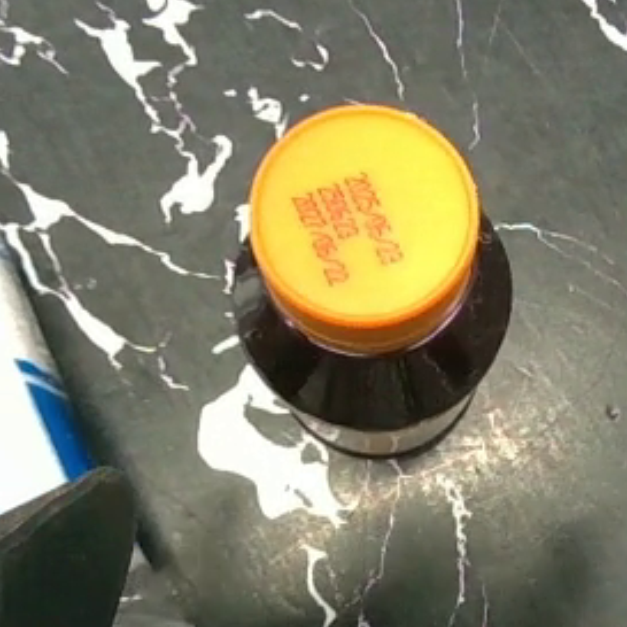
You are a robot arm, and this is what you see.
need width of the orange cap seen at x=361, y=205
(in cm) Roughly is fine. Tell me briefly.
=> Something like 3 cm.
